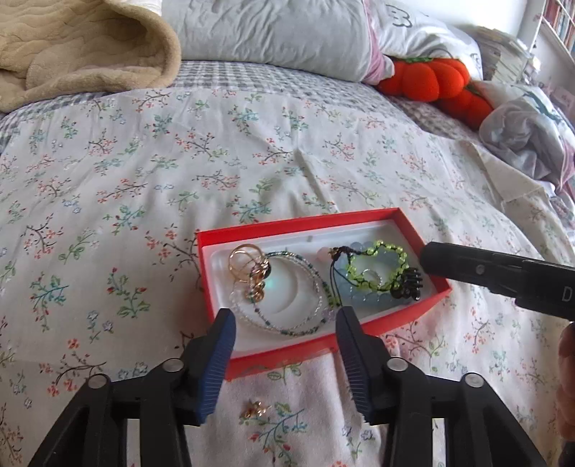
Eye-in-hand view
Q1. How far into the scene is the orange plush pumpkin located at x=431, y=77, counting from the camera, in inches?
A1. It's roughly 23.7 in from the lens.

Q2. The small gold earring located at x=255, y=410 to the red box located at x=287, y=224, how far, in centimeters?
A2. About 13.9 cm apart.

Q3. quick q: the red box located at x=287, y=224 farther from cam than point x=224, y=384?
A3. Yes.

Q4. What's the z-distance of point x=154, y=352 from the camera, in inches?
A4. About 6.4 in.

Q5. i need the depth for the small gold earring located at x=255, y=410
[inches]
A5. Around 6.2 in.

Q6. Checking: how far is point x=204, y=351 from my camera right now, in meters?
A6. Estimated at 0.084 m.

